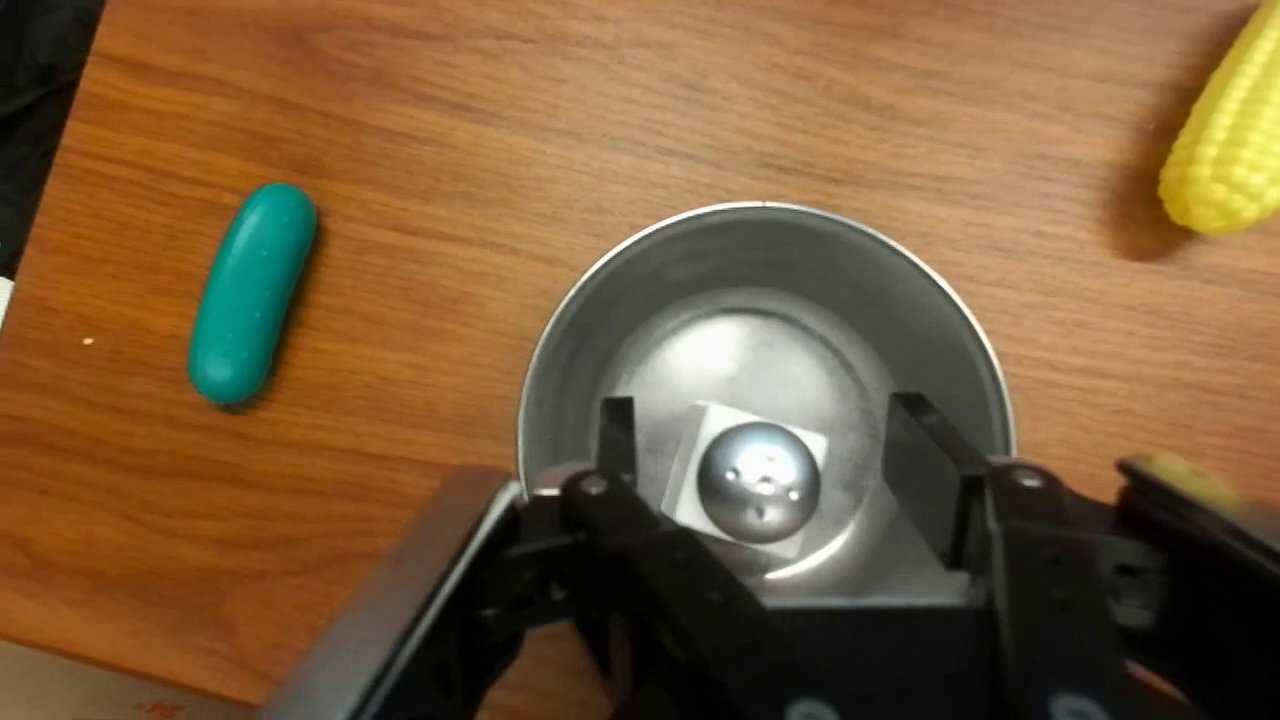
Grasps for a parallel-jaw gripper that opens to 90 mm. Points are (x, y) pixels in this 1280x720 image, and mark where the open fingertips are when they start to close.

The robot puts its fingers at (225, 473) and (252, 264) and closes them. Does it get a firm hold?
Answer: No

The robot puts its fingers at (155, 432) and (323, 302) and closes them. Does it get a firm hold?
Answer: No

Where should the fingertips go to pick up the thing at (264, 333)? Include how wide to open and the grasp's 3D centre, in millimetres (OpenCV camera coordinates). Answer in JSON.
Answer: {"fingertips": [[210, 254], [330, 322]], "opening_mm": 49, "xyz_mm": [-123, -24, 242]}

